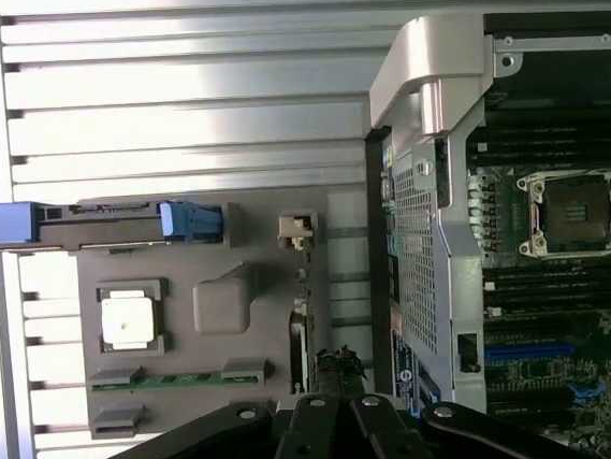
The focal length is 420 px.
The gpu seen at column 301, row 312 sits twelve inches from the camera.
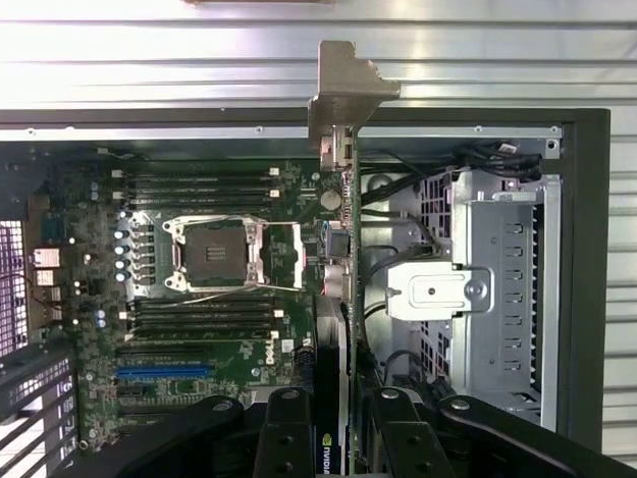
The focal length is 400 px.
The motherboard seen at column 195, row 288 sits fifteen inches from the camera.
